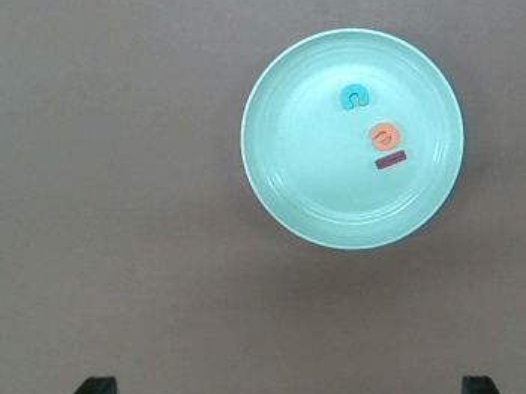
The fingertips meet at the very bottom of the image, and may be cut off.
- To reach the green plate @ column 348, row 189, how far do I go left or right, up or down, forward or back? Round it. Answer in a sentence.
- It's 3 centimetres right, 1 centimetre up and 38 centimetres forward.
